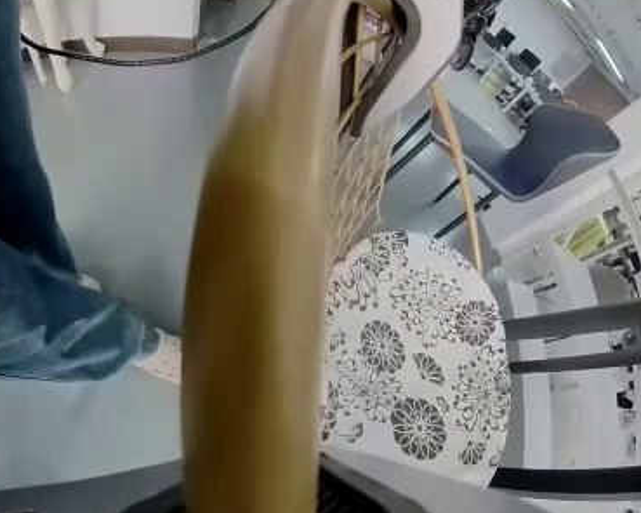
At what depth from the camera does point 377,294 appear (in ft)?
1.219

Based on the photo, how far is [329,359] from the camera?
289mm

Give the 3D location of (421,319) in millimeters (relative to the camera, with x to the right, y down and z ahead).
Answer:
(162, 95, 400)

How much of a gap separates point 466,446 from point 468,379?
107 millimetres

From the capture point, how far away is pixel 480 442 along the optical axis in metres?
0.327

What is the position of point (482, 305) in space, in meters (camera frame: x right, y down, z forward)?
(0.292, 0.077, 0.436)

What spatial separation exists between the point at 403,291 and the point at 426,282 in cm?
4.9

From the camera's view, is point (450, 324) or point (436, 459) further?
point (450, 324)

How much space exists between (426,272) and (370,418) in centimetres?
24.4

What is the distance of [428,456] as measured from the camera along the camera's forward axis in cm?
29.0

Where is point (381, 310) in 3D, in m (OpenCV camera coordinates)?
(0.088, 0.075, 0.369)

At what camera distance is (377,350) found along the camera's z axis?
13.50 inches

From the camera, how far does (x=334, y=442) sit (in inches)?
9.91

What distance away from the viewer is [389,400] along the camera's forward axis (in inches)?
12.44

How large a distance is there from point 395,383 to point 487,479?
23.5 cm

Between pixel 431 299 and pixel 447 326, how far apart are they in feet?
0.174

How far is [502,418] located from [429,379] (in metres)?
0.172

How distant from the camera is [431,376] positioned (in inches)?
14.34

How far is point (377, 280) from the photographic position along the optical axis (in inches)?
14.82
